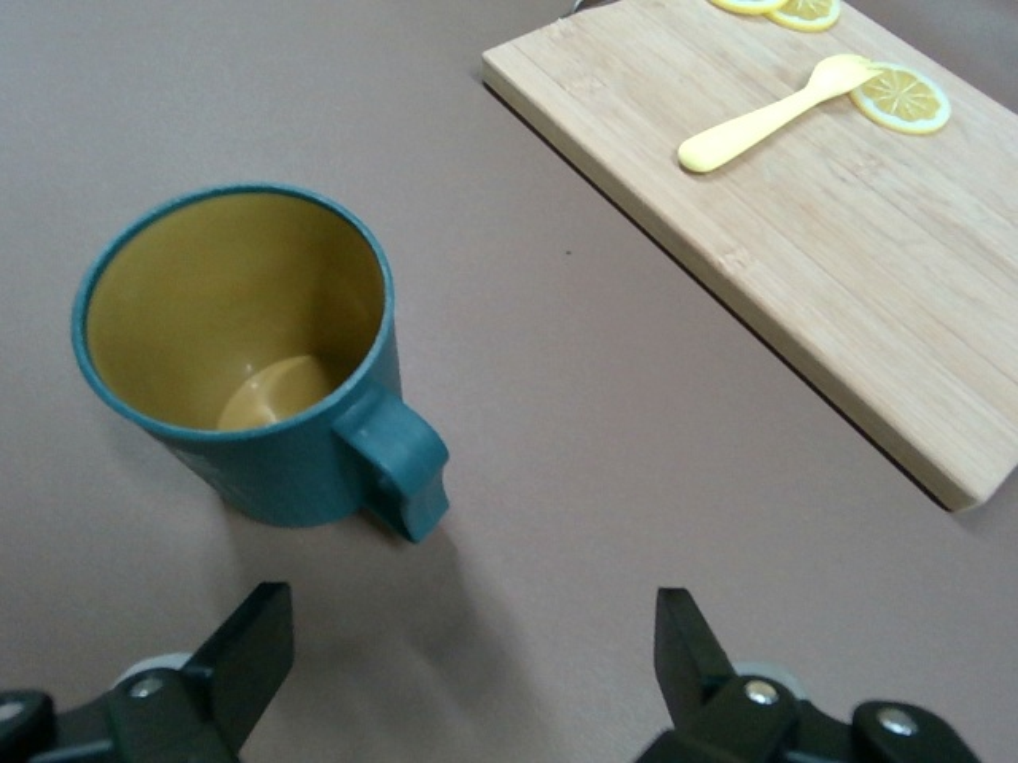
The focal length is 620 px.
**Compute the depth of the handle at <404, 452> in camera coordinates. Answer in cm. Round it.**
Close to 16 cm.

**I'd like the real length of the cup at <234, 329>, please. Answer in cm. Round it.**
It measures roughly 11 cm.

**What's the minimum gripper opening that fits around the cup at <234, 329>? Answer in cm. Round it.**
Around 7 cm, I'd say.

